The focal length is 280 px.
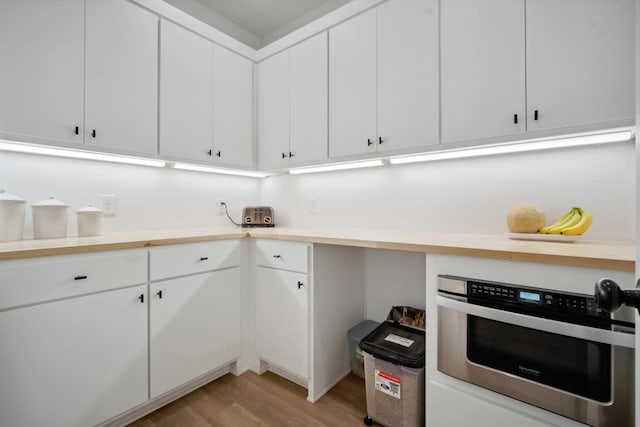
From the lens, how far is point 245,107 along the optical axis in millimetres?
2299

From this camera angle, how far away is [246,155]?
230 cm

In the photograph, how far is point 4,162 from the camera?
149 cm

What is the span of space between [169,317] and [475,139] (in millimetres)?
1824

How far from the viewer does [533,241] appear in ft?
4.27

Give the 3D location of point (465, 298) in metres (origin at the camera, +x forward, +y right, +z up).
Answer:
(1.08, 0.55, -0.32)

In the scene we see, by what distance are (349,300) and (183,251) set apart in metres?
1.07

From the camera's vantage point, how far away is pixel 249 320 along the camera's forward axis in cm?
188

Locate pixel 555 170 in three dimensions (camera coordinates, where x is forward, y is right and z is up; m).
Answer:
(1.41, 1.17, 0.21)

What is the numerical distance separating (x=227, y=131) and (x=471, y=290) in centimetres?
193

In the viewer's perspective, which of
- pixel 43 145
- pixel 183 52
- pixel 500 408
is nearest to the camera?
pixel 500 408

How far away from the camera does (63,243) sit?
1.29 m

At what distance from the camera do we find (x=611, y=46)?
3.65ft

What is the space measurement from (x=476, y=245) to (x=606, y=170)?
0.78m

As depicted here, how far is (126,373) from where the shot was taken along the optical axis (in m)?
1.36

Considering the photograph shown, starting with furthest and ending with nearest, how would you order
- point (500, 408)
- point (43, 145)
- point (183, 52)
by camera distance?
point (183, 52)
point (43, 145)
point (500, 408)

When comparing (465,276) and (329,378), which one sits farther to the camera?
(329,378)

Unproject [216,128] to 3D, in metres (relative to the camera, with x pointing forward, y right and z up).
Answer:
(2.11, -0.77, 0.63)

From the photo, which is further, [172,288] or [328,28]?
[328,28]

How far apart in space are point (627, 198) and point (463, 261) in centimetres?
87

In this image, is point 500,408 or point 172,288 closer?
point 500,408

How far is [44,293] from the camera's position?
1146mm

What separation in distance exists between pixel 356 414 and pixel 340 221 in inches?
47.5
